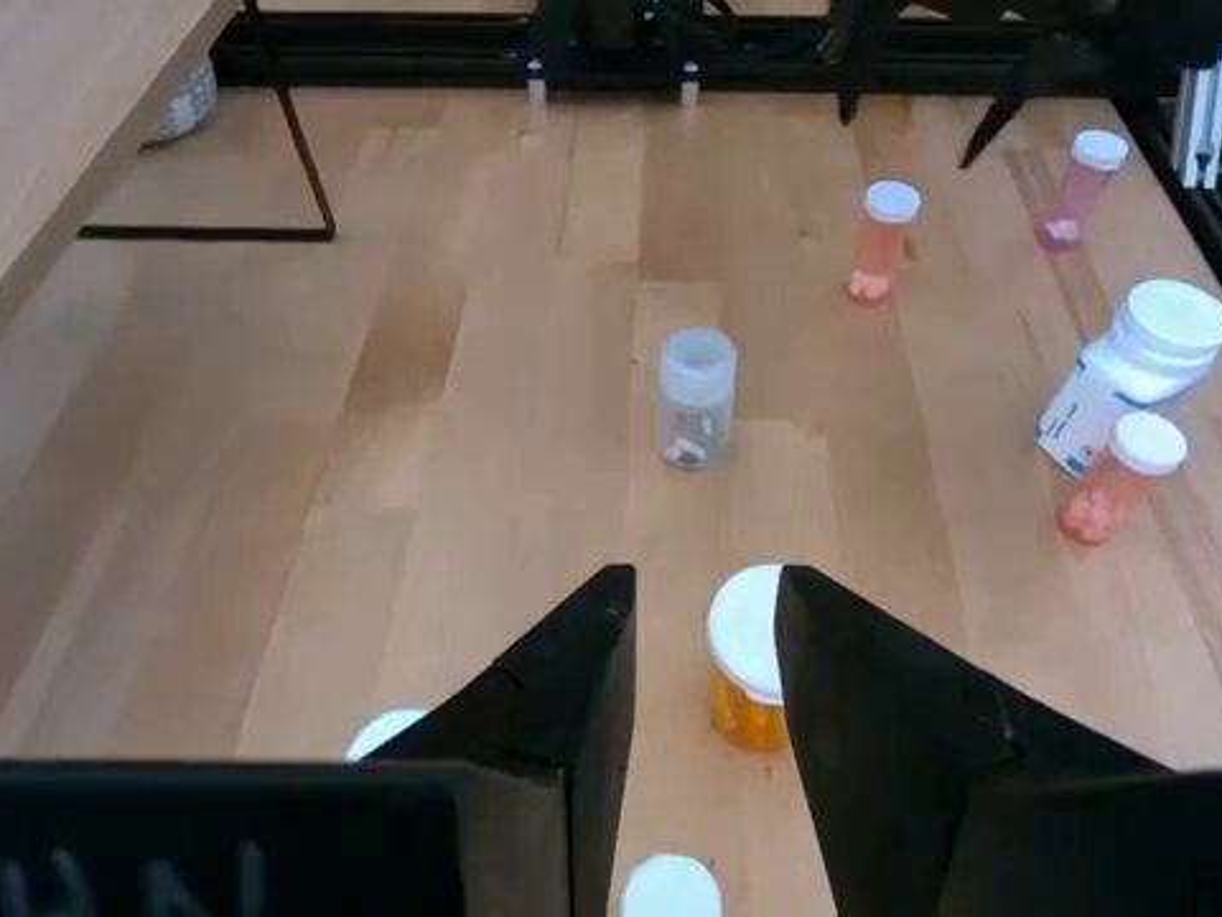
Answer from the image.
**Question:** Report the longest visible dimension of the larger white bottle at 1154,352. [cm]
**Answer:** 9.1

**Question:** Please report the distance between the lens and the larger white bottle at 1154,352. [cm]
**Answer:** 32.5

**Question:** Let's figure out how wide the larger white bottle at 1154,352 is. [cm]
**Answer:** 3.8

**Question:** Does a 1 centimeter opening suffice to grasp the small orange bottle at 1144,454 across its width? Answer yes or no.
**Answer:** no

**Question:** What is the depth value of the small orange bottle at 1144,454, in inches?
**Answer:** 12.3

